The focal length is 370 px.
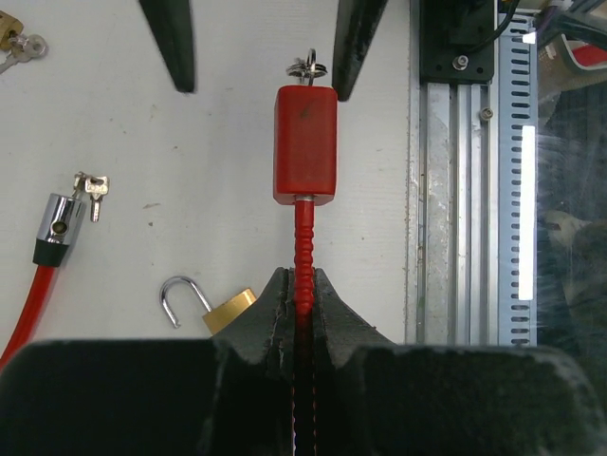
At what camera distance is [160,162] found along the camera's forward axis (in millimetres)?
334

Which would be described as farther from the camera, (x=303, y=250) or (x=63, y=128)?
(x=63, y=128)

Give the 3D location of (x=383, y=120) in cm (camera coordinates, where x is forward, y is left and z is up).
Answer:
(34.8, -7.5, 10.5)

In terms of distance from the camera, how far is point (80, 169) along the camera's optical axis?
1.082 feet

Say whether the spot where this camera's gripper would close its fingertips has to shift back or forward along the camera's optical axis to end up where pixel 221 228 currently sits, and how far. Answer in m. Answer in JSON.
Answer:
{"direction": "forward", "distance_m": 0.185}

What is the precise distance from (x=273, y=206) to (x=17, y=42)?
0.867 feet

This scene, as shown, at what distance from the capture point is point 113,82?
13.19 inches

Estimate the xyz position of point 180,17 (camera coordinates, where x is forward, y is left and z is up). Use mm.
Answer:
(102, 34, 59)

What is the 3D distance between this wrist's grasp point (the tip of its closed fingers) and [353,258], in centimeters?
19.6

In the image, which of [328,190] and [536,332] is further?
[536,332]

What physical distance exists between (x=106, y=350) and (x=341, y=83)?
109mm

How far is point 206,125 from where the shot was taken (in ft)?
1.11

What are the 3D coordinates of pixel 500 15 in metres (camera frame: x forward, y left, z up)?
(0.360, -0.193, 0.212)

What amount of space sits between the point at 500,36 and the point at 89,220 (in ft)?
1.40

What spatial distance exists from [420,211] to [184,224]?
0.22 metres

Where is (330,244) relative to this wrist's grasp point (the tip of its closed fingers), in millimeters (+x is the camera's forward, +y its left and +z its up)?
(190, -24, 6)

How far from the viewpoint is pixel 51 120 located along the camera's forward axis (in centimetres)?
33.0

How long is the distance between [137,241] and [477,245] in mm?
313

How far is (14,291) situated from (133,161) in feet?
0.50

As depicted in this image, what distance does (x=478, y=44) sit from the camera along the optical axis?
1.128 ft

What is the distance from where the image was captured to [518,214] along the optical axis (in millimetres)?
354

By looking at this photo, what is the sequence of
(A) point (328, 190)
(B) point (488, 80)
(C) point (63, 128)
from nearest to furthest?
1. (A) point (328, 190)
2. (C) point (63, 128)
3. (B) point (488, 80)

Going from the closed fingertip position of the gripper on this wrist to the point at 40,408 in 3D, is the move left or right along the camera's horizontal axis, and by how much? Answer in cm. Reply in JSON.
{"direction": "left", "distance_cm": 2.2}

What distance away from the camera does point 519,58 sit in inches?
14.22

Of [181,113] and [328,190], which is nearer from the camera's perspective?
[328,190]

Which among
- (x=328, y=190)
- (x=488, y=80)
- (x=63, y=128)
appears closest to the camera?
(x=328, y=190)

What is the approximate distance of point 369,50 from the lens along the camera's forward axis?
351mm
